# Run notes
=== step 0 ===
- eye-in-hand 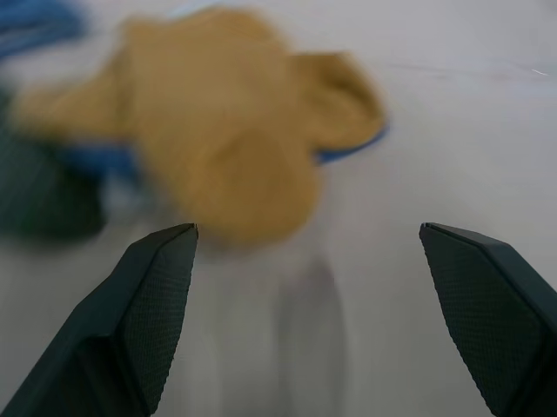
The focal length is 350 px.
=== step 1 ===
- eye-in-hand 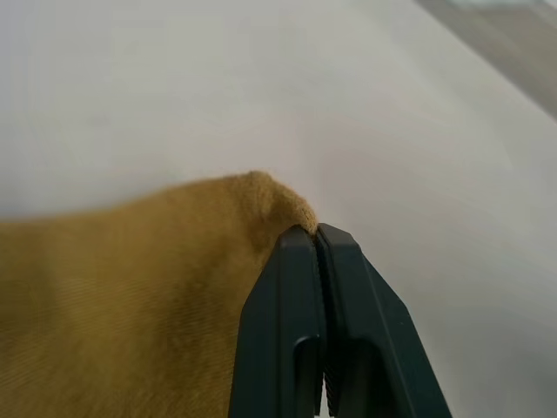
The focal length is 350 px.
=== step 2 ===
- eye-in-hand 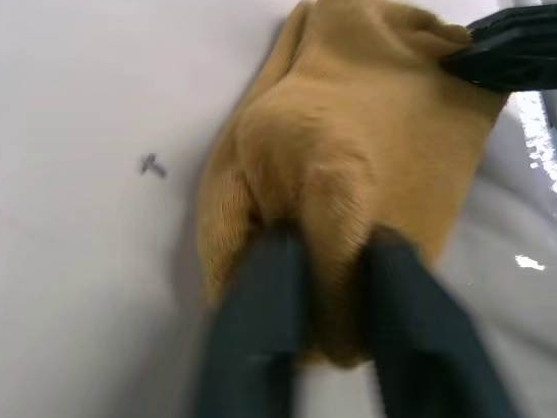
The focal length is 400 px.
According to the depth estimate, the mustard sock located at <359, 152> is 0.089m from the camera.
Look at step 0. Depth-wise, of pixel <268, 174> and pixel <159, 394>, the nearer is pixel <159, 394>.
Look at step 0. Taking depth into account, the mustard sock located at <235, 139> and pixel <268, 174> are 0.016m apart.
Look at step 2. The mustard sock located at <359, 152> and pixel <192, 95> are 0.065m apart.
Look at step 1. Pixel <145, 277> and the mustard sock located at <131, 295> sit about 0.007m from each other.
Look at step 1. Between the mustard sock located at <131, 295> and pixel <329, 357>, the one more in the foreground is pixel <329, 357>.
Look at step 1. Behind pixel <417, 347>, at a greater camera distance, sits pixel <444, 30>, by 0.313m.
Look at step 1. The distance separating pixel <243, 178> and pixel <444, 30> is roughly 0.363m.
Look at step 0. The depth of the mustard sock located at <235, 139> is 0.116m.
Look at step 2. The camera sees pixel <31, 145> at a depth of 0.100m.
